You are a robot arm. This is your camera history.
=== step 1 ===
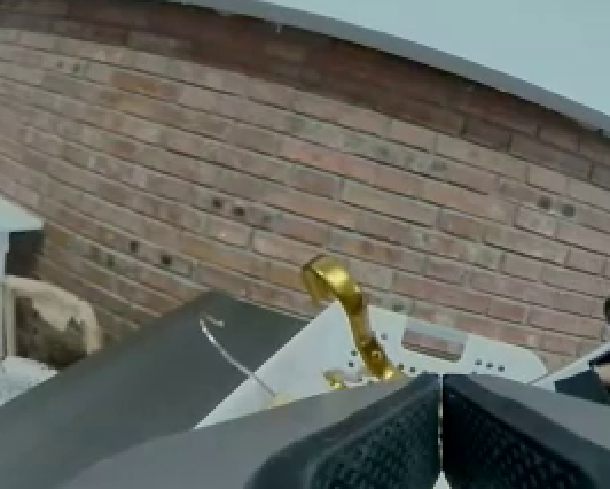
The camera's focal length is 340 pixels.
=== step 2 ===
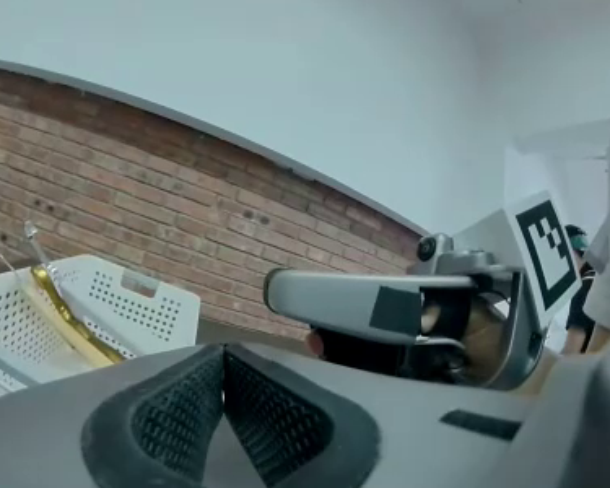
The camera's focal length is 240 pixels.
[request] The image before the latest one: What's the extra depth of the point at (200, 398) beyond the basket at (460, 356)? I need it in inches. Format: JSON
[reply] {"value_in": 5.6}
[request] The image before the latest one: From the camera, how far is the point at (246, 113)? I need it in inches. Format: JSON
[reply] {"value_in": 33.7}
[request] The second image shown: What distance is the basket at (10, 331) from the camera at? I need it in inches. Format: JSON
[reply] {"value_in": 6.4}
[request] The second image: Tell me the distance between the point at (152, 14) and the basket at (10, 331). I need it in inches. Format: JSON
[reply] {"value_in": 40.7}
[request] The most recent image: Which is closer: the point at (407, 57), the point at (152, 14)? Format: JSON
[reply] {"value": "point at (152, 14)"}
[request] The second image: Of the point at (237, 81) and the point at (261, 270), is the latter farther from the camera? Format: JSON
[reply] {"value": true}
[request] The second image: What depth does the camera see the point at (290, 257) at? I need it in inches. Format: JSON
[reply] {"value_in": 40.6}
